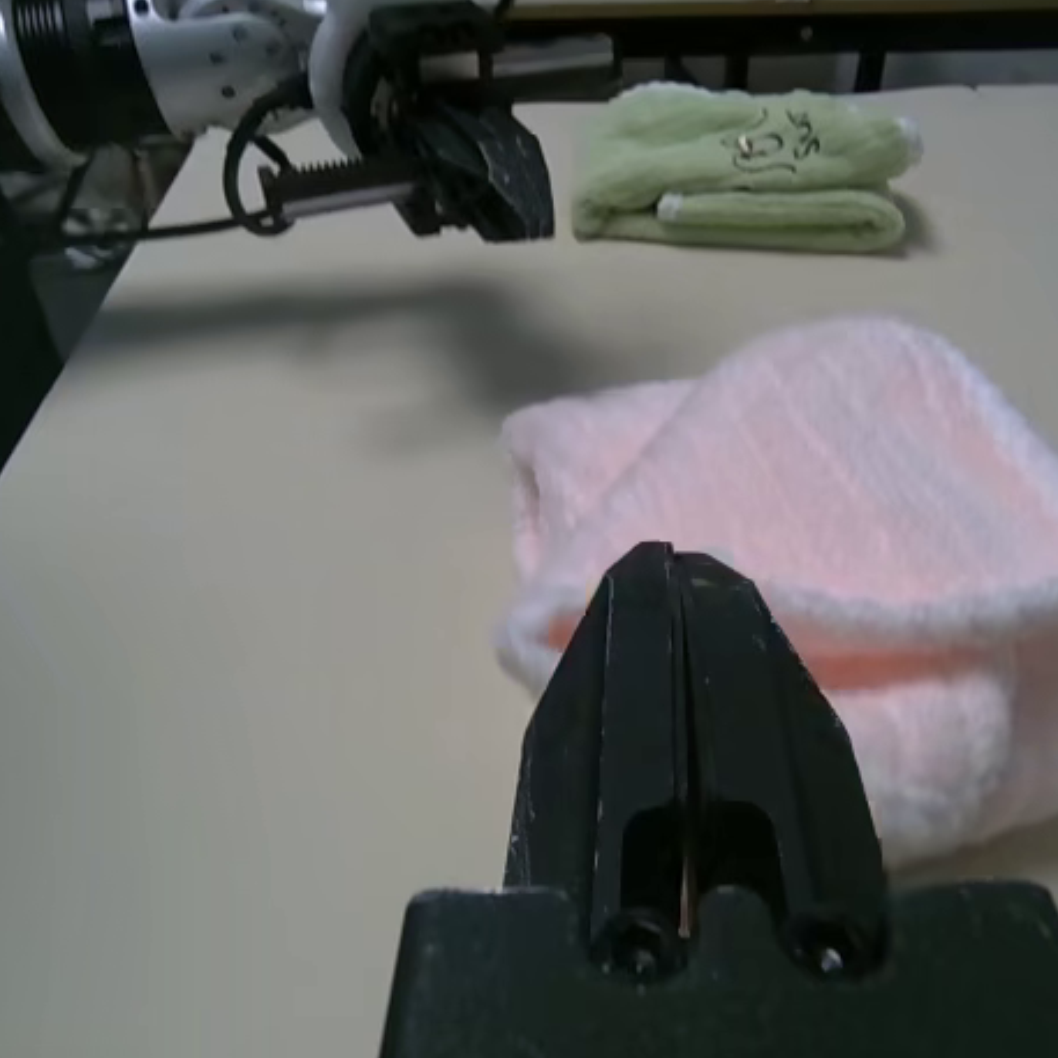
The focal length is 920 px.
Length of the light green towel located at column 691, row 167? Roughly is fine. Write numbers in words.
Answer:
Sixteen centimetres
